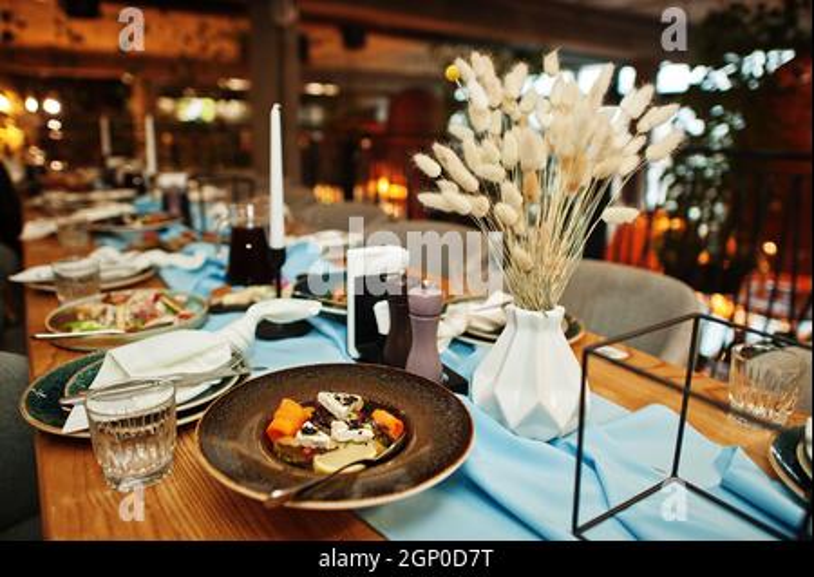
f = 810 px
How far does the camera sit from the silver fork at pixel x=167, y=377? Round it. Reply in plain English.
Looks like 91 cm.
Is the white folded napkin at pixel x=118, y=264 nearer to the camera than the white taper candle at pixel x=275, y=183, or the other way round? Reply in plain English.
Pretty sure it's the white taper candle.
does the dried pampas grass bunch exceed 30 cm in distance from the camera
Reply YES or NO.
YES
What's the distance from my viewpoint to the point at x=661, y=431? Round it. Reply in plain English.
I'd estimate 89 cm.
